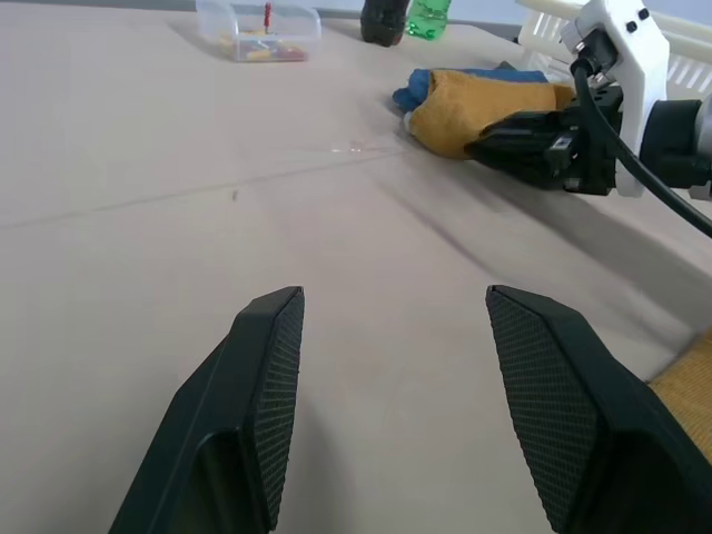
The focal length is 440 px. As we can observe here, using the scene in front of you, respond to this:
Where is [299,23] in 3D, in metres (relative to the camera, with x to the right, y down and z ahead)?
(-0.058, -0.262, 0.466)

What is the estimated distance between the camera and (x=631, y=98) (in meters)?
0.228

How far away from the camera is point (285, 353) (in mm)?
79

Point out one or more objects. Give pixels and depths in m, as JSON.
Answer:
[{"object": "sock", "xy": [467, 106], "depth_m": 0.329}]

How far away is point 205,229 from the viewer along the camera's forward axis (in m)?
0.207

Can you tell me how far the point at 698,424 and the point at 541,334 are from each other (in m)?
0.134

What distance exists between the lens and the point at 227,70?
39.1cm

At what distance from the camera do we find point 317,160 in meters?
0.286

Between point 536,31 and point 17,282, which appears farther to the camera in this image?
point 536,31

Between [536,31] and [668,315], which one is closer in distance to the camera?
[668,315]

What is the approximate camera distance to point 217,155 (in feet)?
0.875

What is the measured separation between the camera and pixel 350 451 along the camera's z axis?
0.435 ft

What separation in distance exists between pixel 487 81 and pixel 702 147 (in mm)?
178

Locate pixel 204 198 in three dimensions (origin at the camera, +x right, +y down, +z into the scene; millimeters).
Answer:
(-78, -36, 227)

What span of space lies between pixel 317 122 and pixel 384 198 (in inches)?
4.37

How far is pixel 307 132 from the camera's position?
31.8 cm

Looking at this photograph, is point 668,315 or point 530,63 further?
point 530,63

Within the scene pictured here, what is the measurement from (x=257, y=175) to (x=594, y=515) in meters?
0.232
